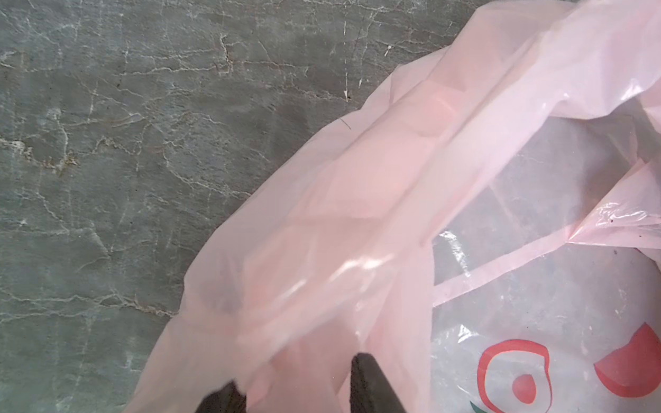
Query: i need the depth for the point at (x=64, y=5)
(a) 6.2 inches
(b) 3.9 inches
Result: a
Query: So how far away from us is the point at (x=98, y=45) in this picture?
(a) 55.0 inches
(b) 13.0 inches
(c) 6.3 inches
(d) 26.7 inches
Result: c
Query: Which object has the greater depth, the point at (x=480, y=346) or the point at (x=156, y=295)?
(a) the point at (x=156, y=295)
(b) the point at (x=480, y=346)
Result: b
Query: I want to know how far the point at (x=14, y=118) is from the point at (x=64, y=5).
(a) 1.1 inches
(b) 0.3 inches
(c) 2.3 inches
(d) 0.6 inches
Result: c
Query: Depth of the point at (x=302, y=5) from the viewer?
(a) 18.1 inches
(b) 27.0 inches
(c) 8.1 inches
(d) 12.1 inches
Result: c
